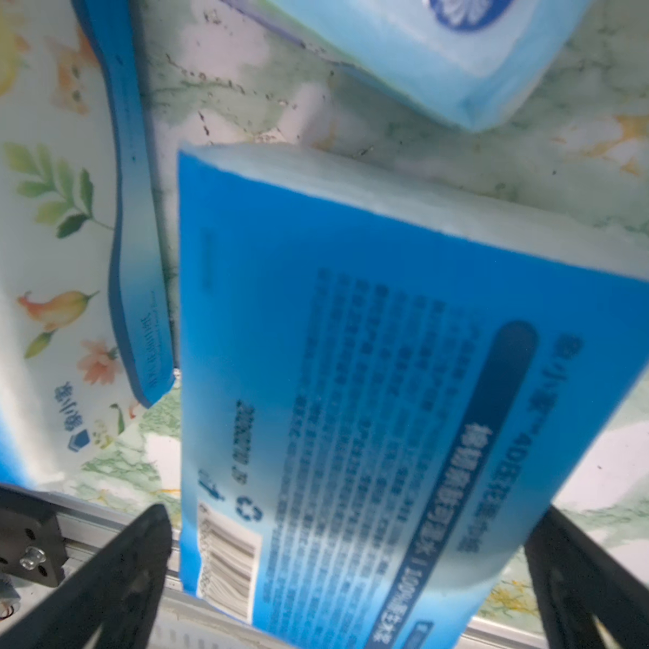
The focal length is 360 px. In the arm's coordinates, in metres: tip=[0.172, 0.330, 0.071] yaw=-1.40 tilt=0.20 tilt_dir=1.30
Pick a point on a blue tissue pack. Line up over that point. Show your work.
Blue tissue pack: at (389, 364)
Where the gripper would land: (340, 524)
Error right in the picture: about 0.011 m
Error up in the picture: about 0.052 m
Picture right, in the arm's axes = (cos(yaw), sin(yaw)) = (cos(-1.40), sin(-1.40)) = (0.170, -0.985)
Picture up, in the arm's axes = (-sin(yaw), cos(yaw)) = (0.985, 0.170)
Move = error right * picture right + error up * picture up = 0.011 * (0.170, -0.985) + 0.052 * (0.985, 0.170) = (0.053, -0.002) m
New position = tip + move = (0.172, 0.330) + (0.053, -0.002) = (0.225, 0.328) m
Distance to move = sqrt(0.053^2 + (-0.002)^2) = 0.053 m
Lined up before moving (within 0.02 m)? 0.053 >= 0.02, so no
